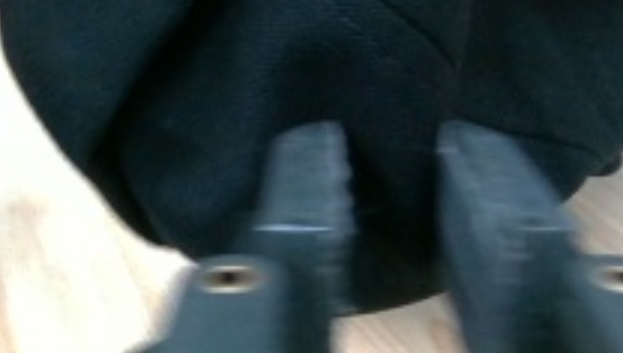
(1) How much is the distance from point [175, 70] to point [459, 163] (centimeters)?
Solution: 4.8 cm
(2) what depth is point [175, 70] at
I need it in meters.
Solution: 0.106 m
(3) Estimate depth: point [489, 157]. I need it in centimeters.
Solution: 9.0 cm
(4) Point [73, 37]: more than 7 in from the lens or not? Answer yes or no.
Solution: No
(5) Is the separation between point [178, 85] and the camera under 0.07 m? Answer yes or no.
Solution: No
